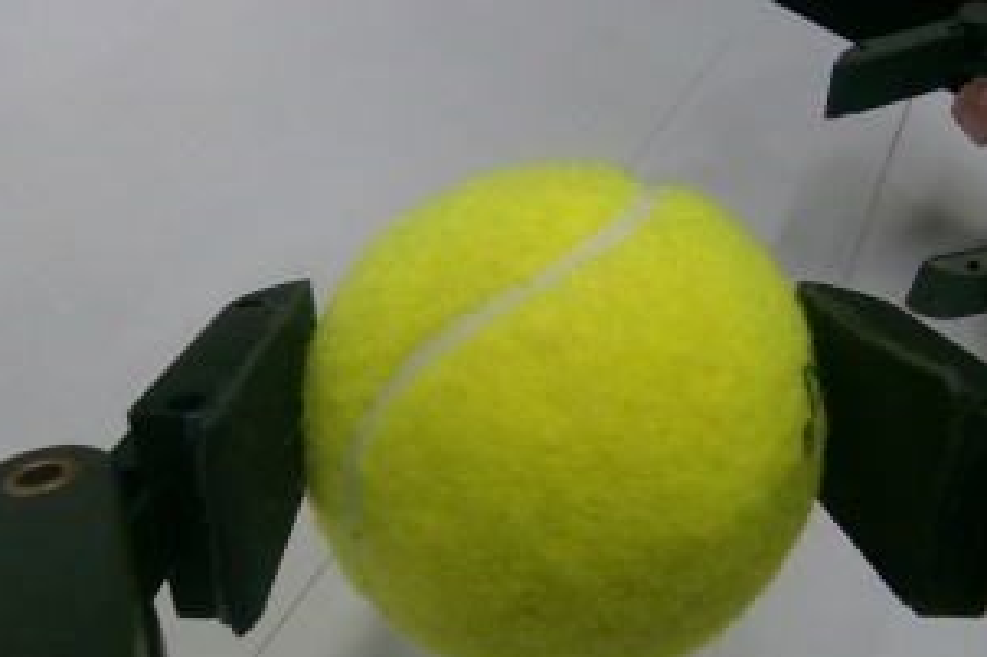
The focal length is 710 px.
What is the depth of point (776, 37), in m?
0.360
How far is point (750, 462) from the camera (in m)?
0.079
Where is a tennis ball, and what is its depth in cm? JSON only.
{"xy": [567, 420], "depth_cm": 7.6}
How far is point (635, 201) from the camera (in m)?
0.084
